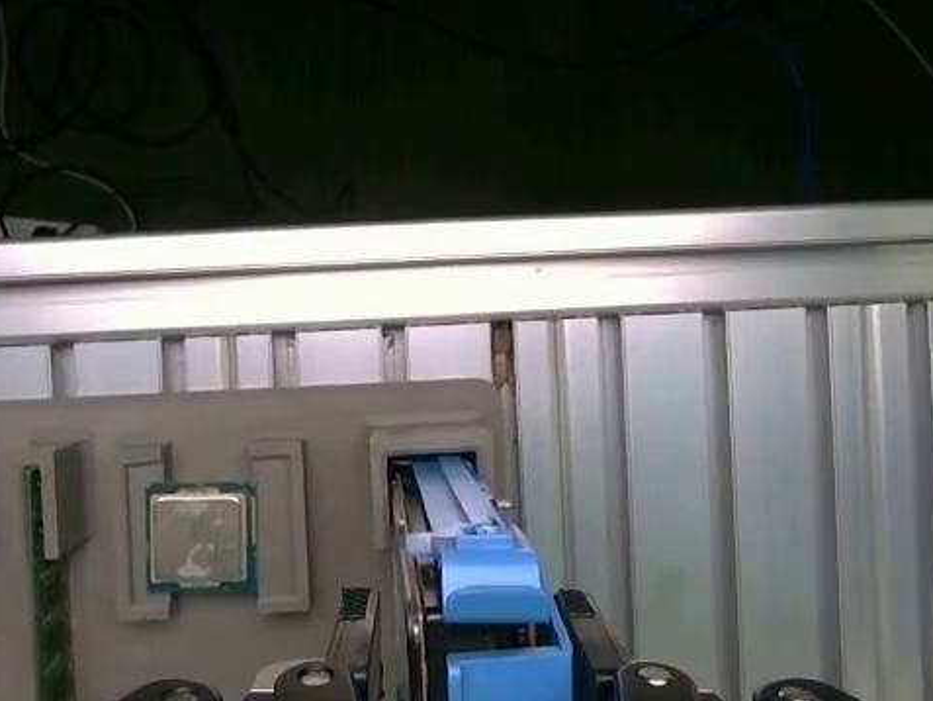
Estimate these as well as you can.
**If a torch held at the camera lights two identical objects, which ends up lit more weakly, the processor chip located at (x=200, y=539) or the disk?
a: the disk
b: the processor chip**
b: the processor chip

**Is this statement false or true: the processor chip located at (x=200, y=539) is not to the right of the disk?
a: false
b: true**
b: true

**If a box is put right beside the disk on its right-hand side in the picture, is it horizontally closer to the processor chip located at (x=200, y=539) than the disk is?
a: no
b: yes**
a: no

